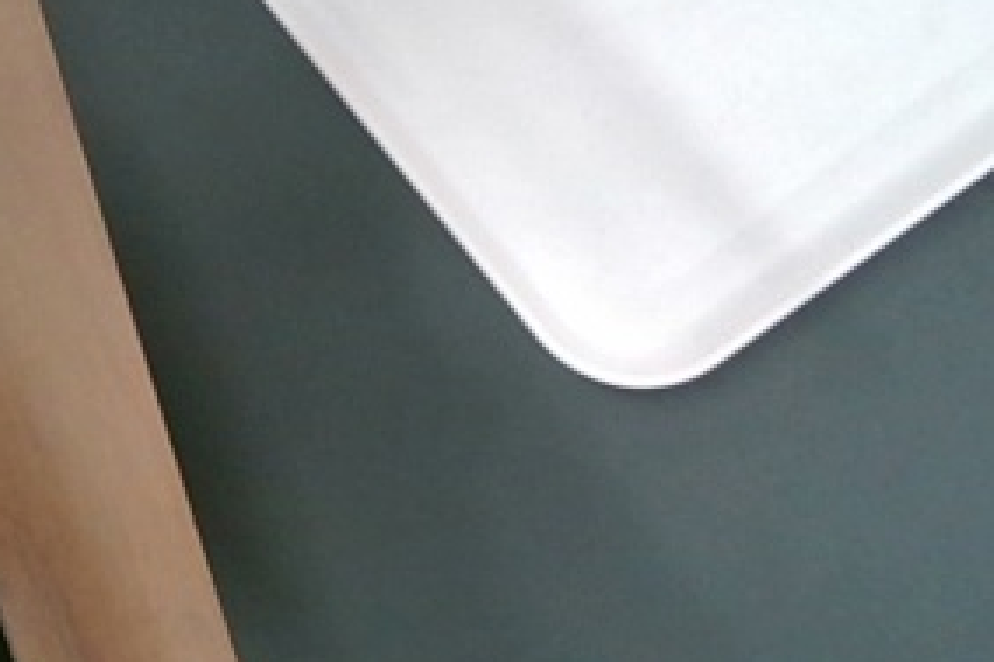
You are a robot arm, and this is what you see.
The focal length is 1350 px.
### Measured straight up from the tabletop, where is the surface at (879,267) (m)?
0.000

